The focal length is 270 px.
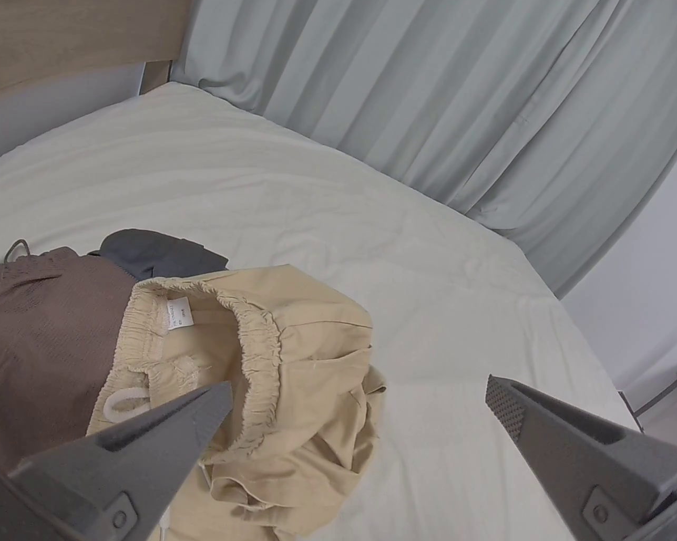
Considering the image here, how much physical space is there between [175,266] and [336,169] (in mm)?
717

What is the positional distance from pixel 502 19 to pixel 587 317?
199.6 cm

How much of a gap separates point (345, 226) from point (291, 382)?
0.480m

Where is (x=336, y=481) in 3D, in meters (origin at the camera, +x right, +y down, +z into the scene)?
(-0.003, 0.177, 0.198)

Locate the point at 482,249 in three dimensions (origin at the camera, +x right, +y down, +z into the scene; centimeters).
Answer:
(59.3, -8.1, 103.3)

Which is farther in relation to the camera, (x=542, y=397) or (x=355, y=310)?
(x=355, y=310)

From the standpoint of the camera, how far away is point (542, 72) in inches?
32.31

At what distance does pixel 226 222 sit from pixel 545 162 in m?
1.473

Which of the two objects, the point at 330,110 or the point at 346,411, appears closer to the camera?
the point at 346,411

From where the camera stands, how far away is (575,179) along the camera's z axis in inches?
45.65

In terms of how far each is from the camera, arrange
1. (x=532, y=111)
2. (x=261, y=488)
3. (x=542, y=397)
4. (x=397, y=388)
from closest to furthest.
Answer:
(x=542, y=397) < (x=261, y=488) < (x=397, y=388) < (x=532, y=111)

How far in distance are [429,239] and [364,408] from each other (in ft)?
2.164

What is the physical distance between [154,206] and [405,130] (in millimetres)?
1018

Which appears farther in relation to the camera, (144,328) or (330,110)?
(330,110)

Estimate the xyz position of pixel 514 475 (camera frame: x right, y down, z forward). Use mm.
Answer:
(268, 328, 320)

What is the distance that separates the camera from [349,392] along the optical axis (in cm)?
26.1

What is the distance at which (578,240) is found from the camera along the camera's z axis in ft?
4.686

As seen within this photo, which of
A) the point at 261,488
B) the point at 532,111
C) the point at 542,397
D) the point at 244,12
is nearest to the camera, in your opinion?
the point at 542,397

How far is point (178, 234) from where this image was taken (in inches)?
14.40

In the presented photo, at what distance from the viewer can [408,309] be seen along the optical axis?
0.506 m

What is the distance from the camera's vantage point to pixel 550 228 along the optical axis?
55.29 inches

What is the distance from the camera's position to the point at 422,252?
2.349 feet

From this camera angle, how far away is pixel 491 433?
1.204 feet
